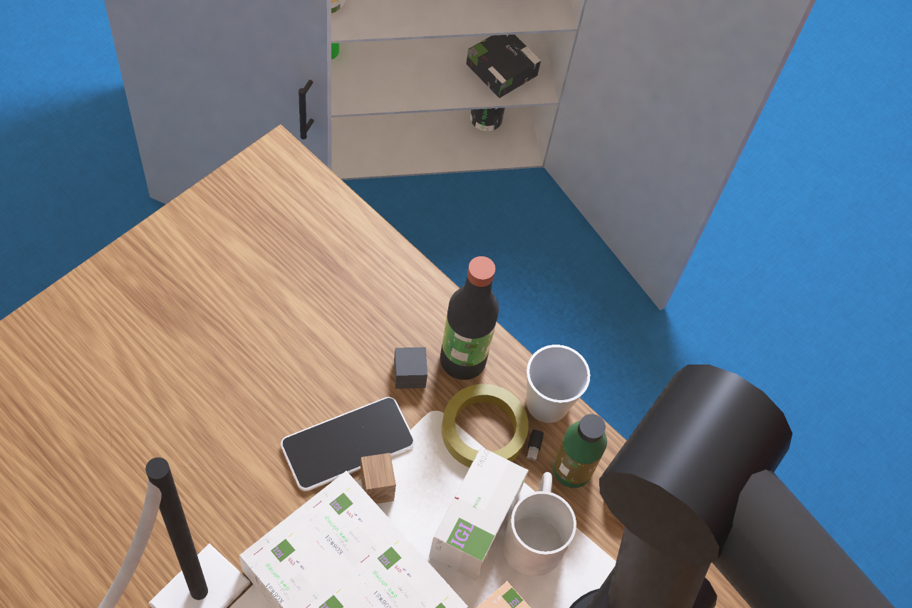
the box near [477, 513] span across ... 0.06 metres.
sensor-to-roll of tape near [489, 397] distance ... 1.55 metres.
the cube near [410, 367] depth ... 1.54 metres.
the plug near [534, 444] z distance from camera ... 1.53 metres.
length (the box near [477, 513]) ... 0.14 metres.
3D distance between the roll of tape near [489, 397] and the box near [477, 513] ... 0.18 metres.
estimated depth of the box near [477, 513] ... 1.41 metres.
